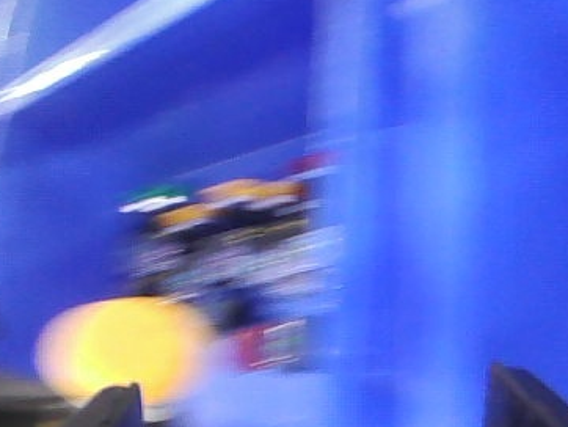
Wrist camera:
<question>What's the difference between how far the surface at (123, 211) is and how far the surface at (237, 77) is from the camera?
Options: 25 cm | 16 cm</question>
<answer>16 cm</answer>
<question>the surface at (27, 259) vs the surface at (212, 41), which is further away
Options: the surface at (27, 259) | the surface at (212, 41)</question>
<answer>the surface at (27, 259)</answer>
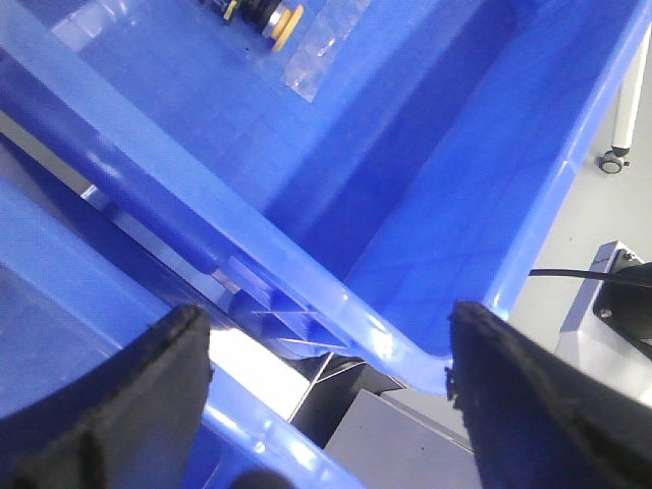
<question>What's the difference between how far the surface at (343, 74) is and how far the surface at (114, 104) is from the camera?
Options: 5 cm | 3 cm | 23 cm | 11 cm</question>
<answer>23 cm</answer>
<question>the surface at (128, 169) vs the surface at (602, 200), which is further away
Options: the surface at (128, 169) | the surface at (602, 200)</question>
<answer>the surface at (602, 200)</answer>
